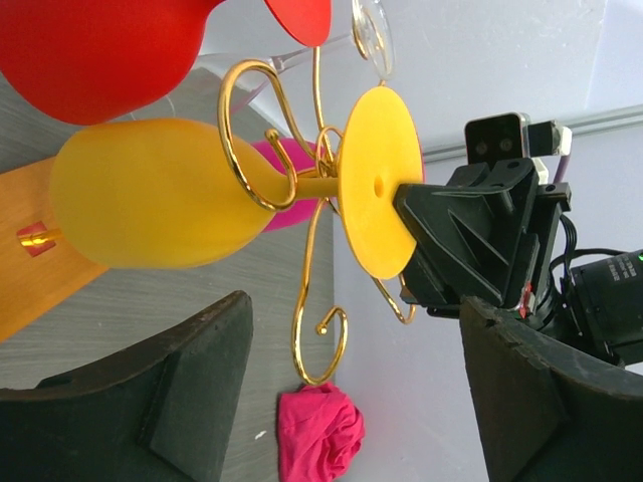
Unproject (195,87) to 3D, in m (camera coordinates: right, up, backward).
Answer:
(-0.183, 0.225, -0.656)

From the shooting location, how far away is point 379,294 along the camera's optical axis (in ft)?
3.190

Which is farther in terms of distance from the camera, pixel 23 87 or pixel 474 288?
pixel 23 87

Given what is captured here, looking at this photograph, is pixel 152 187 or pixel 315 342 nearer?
pixel 152 187

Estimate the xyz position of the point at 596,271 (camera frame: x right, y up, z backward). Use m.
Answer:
(0.180, -0.020, -0.268)

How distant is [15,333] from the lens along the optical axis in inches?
15.78

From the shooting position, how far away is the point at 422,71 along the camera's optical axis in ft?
2.370

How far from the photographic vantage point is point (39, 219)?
411 millimetres

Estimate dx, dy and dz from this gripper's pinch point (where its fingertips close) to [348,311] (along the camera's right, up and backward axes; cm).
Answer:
(5.2, -14.3, -84.3)

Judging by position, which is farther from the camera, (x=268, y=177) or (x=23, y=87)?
(x=23, y=87)

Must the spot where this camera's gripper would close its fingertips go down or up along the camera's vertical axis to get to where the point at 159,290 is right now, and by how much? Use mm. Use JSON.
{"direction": "down", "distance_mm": 42}

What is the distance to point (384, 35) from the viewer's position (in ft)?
1.026

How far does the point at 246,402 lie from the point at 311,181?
1.855 ft

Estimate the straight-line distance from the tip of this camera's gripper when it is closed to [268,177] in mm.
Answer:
74

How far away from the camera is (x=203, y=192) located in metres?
0.197

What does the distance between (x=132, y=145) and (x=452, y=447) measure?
85.0cm

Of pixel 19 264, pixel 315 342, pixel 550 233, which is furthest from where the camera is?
pixel 315 342

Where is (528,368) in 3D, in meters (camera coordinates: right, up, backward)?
(0.039, -0.024, -0.077)

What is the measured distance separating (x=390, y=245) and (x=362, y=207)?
2.6 cm

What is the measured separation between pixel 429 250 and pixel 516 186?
87mm

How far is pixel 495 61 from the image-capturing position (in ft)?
2.249

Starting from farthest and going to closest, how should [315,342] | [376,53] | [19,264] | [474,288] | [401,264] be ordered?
[315,342], [19,264], [376,53], [474,288], [401,264]

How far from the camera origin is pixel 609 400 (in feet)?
0.169

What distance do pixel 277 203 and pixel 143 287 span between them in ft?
1.293

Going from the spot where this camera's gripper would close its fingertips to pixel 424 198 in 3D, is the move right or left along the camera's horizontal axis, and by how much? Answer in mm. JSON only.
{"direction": "right", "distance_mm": 35}

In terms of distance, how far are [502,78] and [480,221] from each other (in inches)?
24.22

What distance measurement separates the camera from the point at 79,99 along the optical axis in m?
0.253
